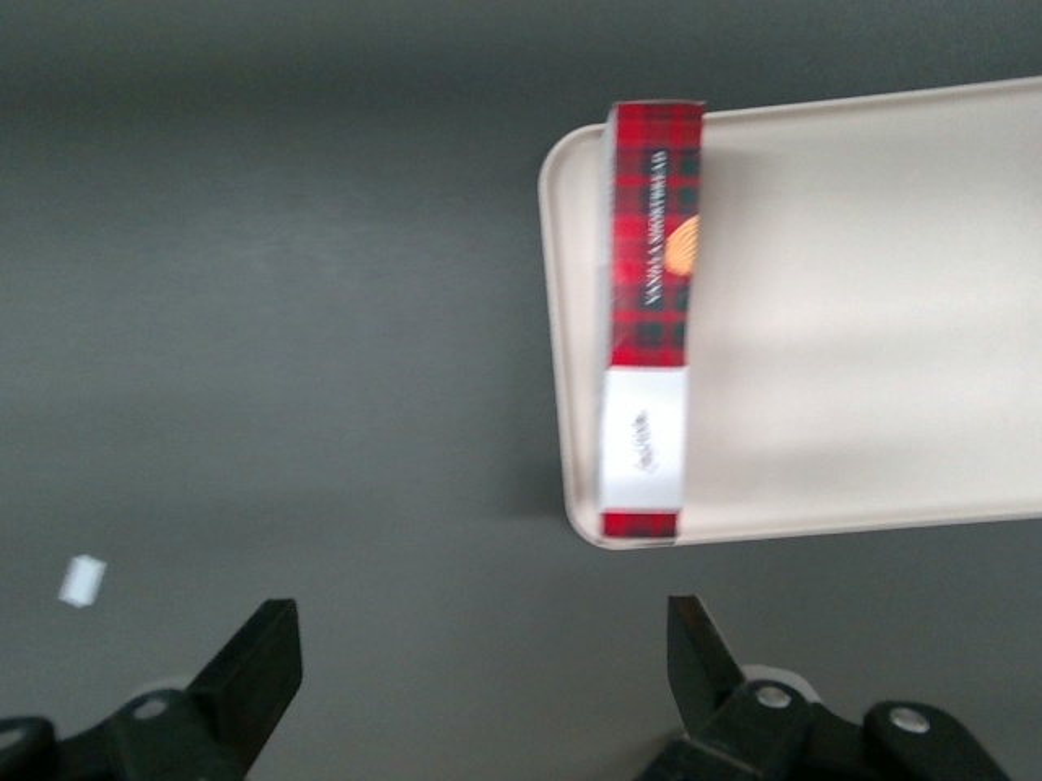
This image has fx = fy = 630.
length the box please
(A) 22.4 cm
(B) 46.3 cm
(A) 22.4 cm

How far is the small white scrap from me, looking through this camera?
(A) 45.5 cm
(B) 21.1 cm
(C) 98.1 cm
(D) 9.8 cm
(A) 45.5 cm

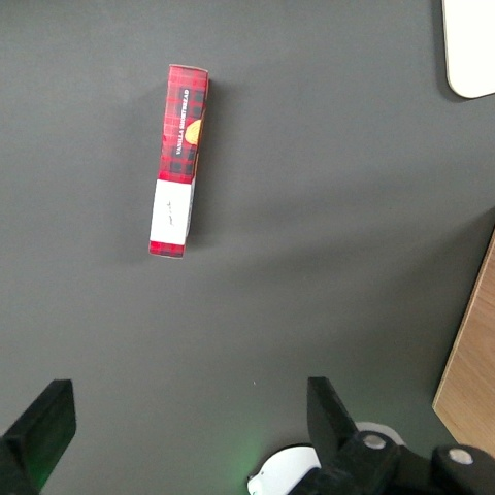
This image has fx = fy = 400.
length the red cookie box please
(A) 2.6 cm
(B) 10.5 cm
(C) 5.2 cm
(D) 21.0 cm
(D) 21.0 cm

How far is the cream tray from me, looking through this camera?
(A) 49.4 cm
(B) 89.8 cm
(A) 49.4 cm

